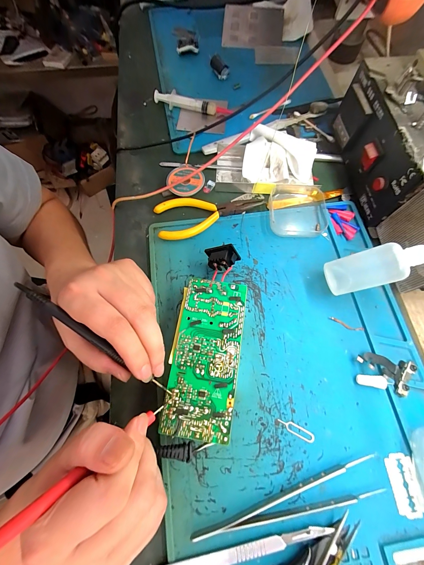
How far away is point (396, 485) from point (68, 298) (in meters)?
0.30

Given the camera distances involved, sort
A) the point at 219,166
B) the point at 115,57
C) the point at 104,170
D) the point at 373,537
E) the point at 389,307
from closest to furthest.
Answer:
the point at 373,537
the point at 389,307
the point at 219,166
the point at 115,57
the point at 104,170

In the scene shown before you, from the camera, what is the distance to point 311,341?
236 mm

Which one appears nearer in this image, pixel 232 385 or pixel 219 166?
pixel 232 385

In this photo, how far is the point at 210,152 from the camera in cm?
31.1

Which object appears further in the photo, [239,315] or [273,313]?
[273,313]

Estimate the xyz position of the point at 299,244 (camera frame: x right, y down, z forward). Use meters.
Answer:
(0.100, -0.044, 0.273)

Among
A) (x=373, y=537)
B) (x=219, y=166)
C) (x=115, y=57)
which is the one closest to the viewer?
(x=373, y=537)

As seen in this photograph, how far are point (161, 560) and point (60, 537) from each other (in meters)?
0.11

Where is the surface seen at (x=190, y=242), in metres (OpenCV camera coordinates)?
(-0.024, -0.046, 0.272)

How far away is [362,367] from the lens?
225 mm

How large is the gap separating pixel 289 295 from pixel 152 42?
482 mm

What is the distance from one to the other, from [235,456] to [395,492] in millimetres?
132

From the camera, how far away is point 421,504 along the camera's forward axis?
19.0 centimetres

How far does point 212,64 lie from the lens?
14.51 inches

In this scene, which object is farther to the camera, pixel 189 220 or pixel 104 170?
pixel 104 170

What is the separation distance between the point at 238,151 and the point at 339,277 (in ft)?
0.68

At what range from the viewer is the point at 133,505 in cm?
13.3

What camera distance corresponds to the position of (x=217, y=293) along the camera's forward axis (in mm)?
229

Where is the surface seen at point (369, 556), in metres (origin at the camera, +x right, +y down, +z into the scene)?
(0.118, 0.206, 0.180)

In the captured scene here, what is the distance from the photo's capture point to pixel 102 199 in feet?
3.94

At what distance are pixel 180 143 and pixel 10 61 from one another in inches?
33.08

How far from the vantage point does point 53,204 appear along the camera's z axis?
0.35 m
